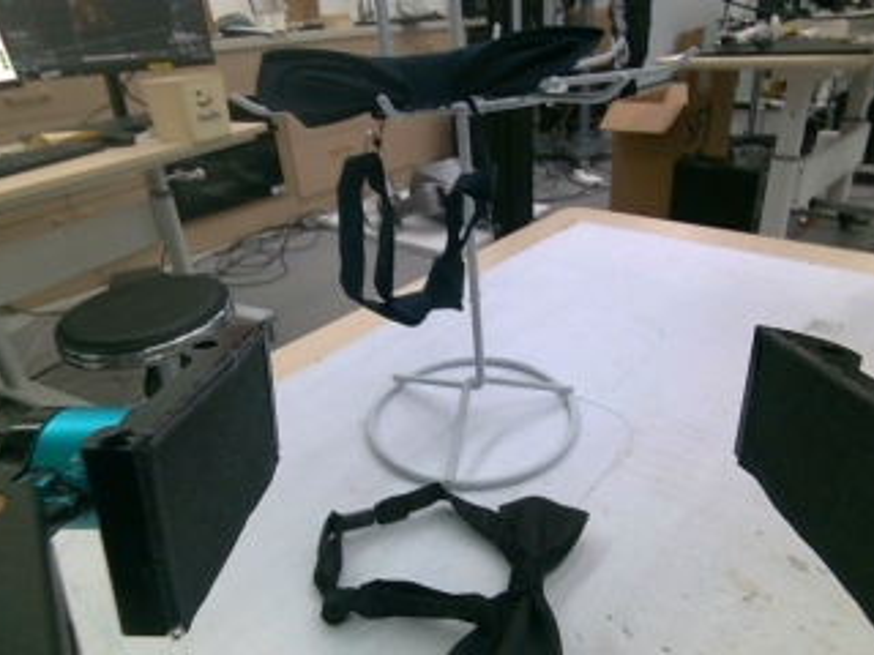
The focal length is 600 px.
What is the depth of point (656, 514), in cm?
30.7
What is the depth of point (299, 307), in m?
2.053
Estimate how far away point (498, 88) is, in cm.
20.7
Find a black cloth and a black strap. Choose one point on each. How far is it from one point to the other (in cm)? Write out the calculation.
Black cloth: at (533, 528), depth ≈ 28.7 cm
Black strap: at (411, 307), depth ≈ 25.1 cm
Gap in the image plane ≈ 12.0 cm
Depth gap = 28.7 - 25.1 = 3.6 cm
Straight-line distance = √(gap in the image plane² + depth gap²) = √(12.0² + 3.6²) = 12.5 cm
